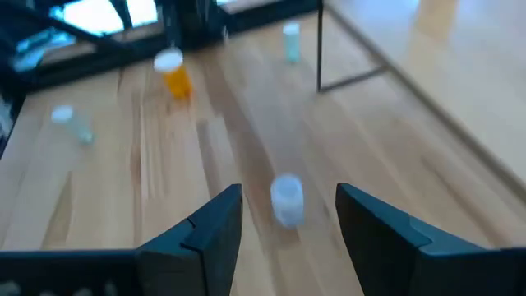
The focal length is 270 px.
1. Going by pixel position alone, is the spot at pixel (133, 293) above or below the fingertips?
below
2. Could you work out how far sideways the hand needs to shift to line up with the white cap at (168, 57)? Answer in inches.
left 6.8
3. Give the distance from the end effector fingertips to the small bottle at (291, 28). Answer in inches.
15.8
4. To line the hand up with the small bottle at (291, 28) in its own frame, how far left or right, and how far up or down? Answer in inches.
right 1.0 and up 3.5
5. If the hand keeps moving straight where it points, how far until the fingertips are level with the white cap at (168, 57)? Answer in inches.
13.8
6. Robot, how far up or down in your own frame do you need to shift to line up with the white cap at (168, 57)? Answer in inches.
up 1.7
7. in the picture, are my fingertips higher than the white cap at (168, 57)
no
